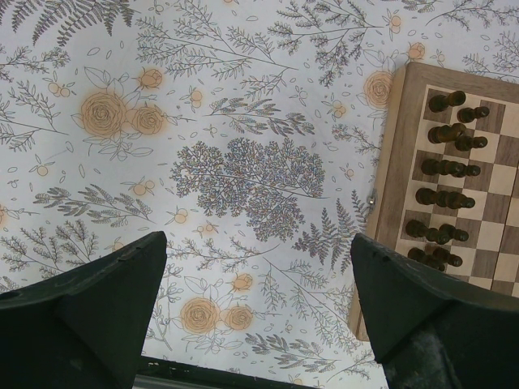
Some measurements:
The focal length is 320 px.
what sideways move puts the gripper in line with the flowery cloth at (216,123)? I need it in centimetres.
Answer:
4.2cm to the left.
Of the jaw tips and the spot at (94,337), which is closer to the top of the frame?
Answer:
The jaw tips.
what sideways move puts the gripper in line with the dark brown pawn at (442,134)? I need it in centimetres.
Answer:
17.3cm to the right.
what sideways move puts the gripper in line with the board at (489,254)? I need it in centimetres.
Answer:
24.9cm to the right.
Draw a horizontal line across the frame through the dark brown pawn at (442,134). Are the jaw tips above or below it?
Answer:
Below.
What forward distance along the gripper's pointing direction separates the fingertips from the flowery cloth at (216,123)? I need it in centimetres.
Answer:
17.5cm.
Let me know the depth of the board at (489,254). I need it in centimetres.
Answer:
33.9cm.
